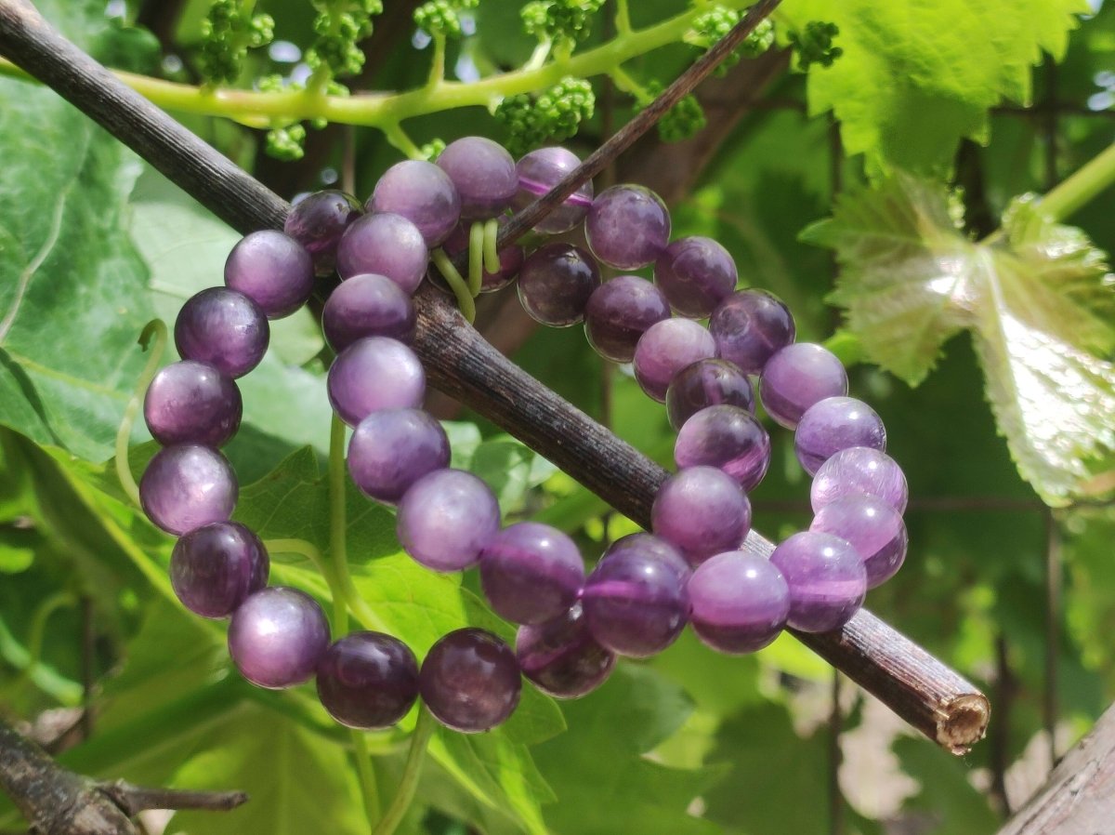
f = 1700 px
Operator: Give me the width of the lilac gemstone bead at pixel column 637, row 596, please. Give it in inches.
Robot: Maybe 0.4in.
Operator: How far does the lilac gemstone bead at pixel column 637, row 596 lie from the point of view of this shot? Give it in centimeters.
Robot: It's 14.6cm away.
